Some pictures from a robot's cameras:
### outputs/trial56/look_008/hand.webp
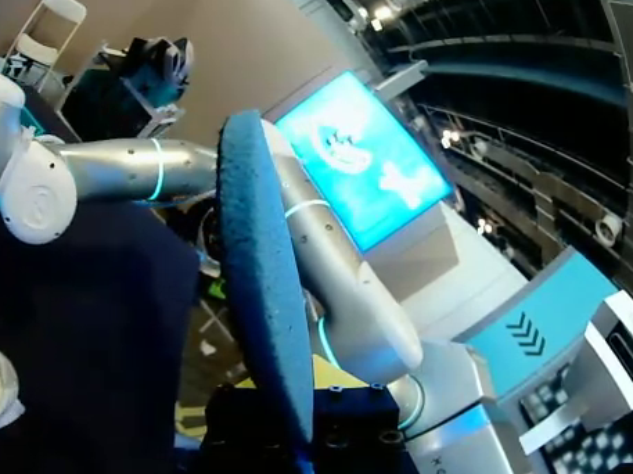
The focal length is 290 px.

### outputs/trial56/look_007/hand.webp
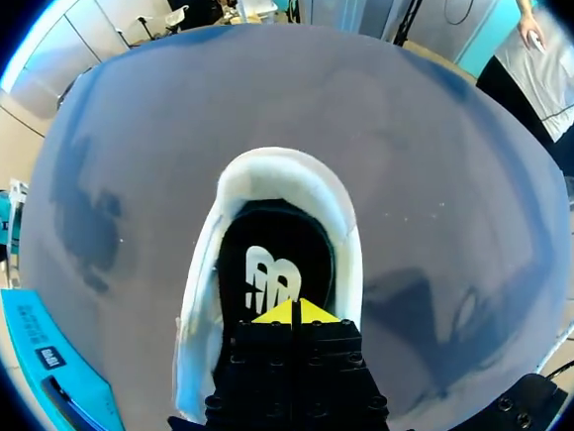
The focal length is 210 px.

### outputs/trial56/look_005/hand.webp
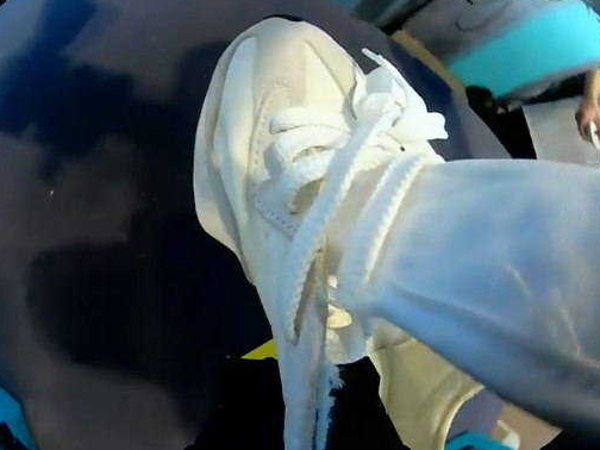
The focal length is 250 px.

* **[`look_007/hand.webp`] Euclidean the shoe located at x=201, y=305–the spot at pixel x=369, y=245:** 0.14 m
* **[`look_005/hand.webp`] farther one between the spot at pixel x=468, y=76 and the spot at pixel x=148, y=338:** the spot at pixel x=468, y=76
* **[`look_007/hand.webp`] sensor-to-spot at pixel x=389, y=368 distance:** 0.15 m
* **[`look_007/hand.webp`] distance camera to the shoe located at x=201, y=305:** 0.09 m
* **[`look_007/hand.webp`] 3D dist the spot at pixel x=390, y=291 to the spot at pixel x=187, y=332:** 0.16 m
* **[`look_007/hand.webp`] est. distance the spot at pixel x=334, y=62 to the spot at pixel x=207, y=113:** 0.18 m
